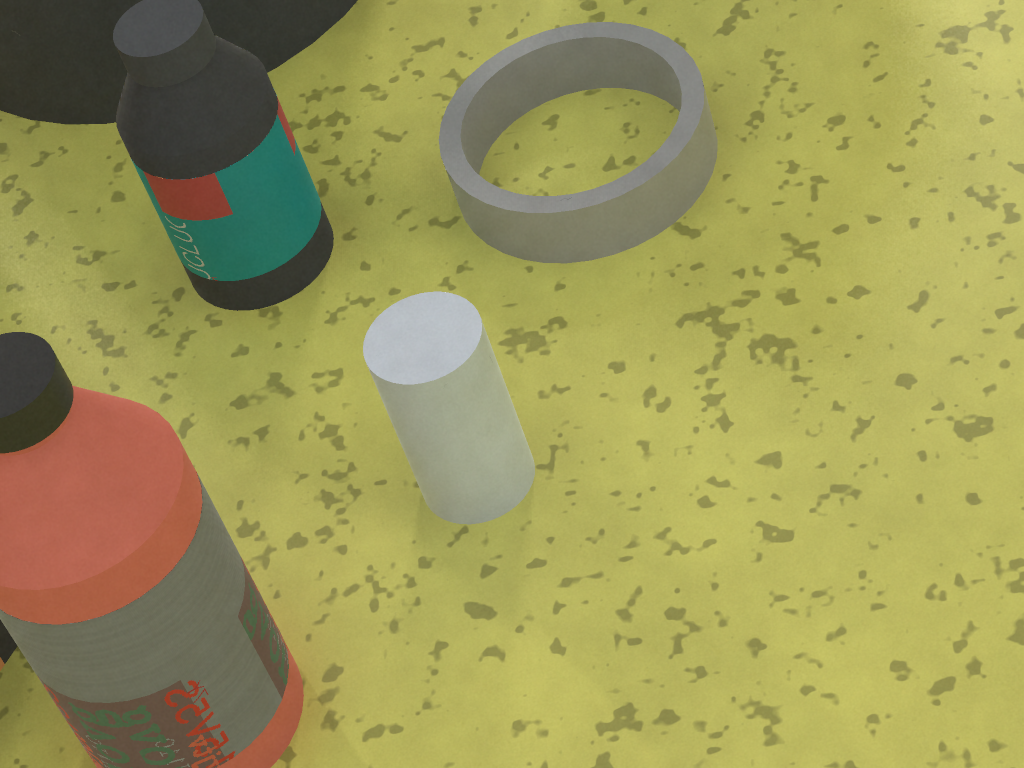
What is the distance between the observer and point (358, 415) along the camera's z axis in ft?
2.82

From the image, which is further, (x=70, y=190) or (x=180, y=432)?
(x=70, y=190)

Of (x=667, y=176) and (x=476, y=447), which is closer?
(x=476, y=447)

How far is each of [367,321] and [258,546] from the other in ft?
0.31

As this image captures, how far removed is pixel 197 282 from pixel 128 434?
0.681 ft

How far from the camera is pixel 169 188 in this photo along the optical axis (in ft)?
2.84

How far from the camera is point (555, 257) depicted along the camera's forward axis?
88.2 centimetres

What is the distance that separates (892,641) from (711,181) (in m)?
0.20

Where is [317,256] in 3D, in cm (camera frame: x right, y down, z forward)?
(-6.6, -4.3, 90.5)

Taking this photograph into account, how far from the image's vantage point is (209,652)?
736mm

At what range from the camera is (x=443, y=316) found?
78.6 cm

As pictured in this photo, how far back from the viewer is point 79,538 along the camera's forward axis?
27.26 inches

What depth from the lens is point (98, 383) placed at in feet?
2.95

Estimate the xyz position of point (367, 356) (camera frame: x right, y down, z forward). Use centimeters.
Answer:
(-4.2, -0.8, 78.3)

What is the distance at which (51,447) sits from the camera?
68.7 centimetres

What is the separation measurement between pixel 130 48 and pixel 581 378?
0.18m

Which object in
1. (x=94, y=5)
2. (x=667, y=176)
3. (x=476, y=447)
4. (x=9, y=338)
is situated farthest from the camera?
(x=94, y=5)

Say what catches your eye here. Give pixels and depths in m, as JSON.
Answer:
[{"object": "cylinder", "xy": [450, 406], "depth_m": 0.779}]
